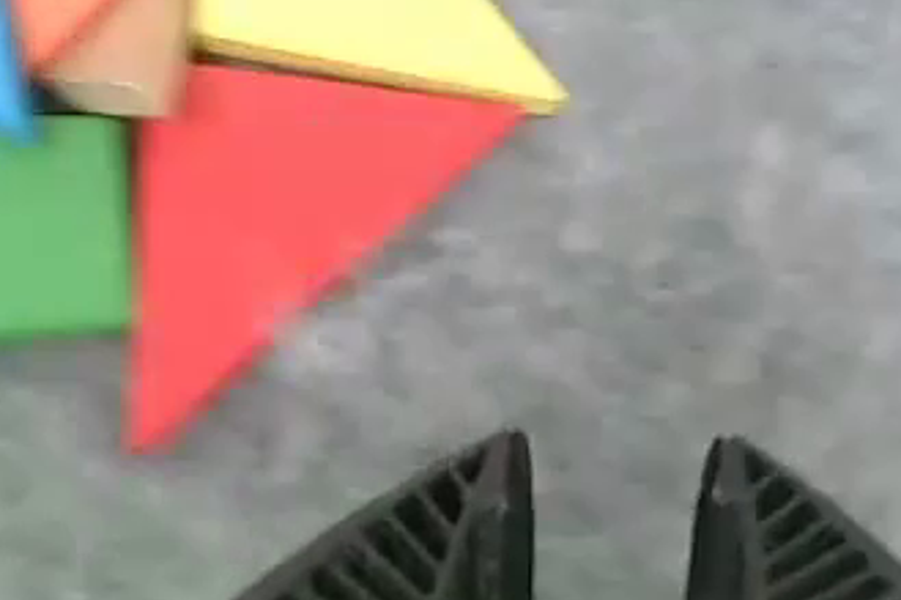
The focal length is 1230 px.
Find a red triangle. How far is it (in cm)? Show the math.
Pixel: (280, 212)
Endpoints: (178, 115), (333, 286)
Size in pixels = sqrt((333 - 178)^2 + (286 - 115)^2) = 231 px
Real size: about 4.0 cm
Distance from the camera = focal length * real size / size in pixels = 1230 * 4.0 / 231 = 21.3 cm
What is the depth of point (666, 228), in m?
0.25
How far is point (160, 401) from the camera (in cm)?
20.0
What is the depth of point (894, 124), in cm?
27.6
